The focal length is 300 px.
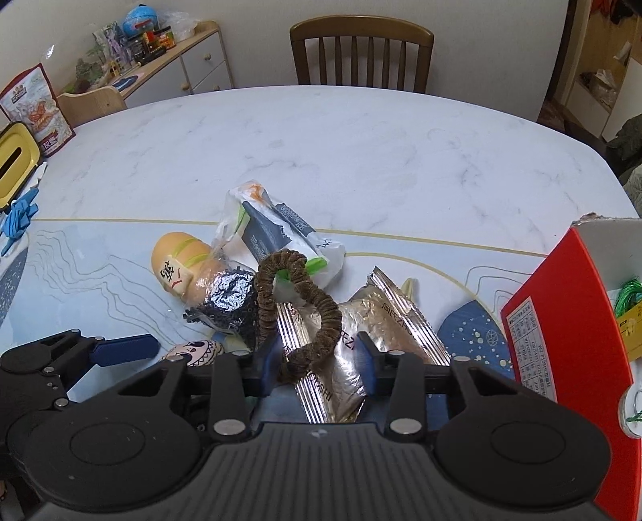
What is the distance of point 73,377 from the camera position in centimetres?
13.0

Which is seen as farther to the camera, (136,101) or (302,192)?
(136,101)

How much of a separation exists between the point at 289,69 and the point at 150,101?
59.6 centimetres

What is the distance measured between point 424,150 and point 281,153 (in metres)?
0.169

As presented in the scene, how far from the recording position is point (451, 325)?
0.684 ft

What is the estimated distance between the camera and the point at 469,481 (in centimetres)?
3.7

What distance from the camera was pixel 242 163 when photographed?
0.327 meters

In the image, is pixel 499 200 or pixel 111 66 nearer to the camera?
pixel 499 200

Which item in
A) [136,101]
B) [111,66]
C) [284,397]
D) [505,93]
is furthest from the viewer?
[505,93]

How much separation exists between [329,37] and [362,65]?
0.155 metres

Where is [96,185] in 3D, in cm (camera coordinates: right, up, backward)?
(-33.3, 12.3, -34.8)

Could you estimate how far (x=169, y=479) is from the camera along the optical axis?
3.7 centimetres

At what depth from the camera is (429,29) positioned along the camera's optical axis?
2.430 feet

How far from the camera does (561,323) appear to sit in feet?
0.430

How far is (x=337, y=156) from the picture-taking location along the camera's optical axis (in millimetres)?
319

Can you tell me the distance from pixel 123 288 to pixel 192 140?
0.777 feet

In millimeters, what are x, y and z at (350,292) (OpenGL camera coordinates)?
(25, -19, -231)

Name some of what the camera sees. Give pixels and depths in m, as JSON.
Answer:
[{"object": "open red box", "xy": [569, 320], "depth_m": 0.123}, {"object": "white-and-blue packet", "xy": [281, 236], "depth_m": 0.202}, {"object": "silver snack packet", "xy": [388, 322], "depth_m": 0.183}, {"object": "dining table", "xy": [361, 132], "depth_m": 0.344}, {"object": "brown scrunchie", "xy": [305, 304], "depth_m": 0.185}]
